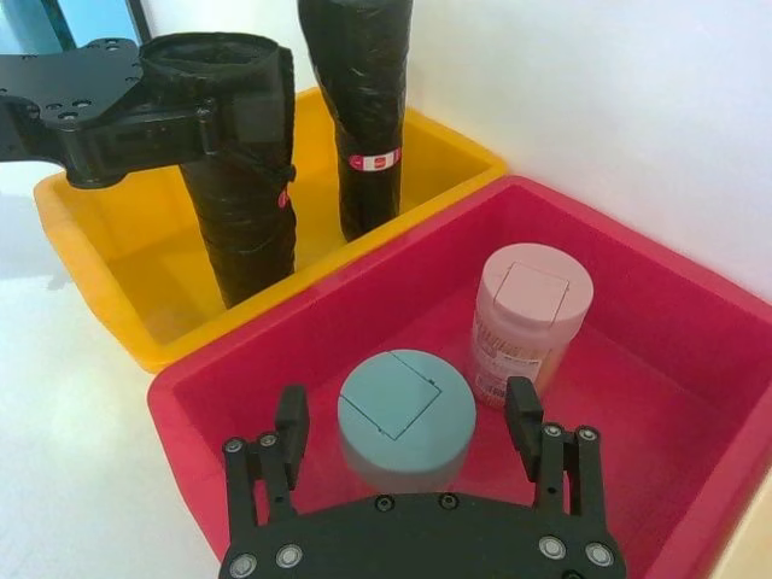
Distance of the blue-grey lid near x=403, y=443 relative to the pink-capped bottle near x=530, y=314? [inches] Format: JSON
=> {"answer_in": 3.1}
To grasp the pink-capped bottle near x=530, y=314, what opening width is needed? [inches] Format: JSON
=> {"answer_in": 1.7}
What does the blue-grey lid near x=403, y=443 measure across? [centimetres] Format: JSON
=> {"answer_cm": 4.7}
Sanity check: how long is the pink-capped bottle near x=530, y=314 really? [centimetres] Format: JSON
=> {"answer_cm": 8.7}
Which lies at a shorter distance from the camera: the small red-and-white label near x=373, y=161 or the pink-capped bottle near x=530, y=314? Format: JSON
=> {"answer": "pink-capped bottle"}
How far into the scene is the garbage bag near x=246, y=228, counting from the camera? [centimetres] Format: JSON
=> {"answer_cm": 22.6}
